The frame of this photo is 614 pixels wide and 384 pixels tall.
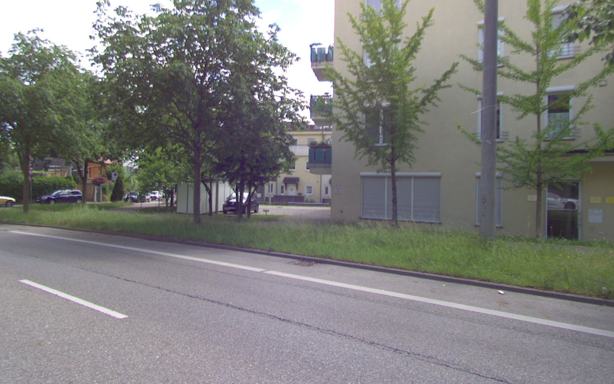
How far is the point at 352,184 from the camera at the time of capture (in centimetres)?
1969

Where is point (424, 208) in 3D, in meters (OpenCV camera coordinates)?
(5.00, 0.65, 18.23)

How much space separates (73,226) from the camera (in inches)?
602

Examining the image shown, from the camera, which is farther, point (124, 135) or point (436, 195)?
point (436, 195)

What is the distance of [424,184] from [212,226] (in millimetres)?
9455

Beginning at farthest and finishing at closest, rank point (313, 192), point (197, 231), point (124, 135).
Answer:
point (313, 192), point (124, 135), point (197, 231)

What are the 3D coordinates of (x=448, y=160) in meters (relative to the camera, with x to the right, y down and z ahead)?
(5.81, -1.27, 17.64)

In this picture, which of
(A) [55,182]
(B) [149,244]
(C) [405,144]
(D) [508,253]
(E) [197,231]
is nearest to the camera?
(D) [508,253]

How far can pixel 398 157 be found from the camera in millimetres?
15346

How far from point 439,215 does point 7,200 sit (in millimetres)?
34455

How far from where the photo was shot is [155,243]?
462 inches

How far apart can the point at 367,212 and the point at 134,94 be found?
11.3 m

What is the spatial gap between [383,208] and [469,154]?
13.8ft

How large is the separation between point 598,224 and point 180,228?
46.8 ft

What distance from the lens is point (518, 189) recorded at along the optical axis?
53.7 ft

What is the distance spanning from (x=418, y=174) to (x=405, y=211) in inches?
65.9

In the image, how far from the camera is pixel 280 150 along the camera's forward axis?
12367mm

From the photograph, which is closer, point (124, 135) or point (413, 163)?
point (124, 135)

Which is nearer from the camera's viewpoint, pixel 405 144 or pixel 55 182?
pixel 405 144

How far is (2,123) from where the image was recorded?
18814mm

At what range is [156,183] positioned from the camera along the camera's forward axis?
23532 millimetres

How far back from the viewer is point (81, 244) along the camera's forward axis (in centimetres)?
1092

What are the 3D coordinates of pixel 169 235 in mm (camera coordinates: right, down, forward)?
(-4137, 1257, 12244)
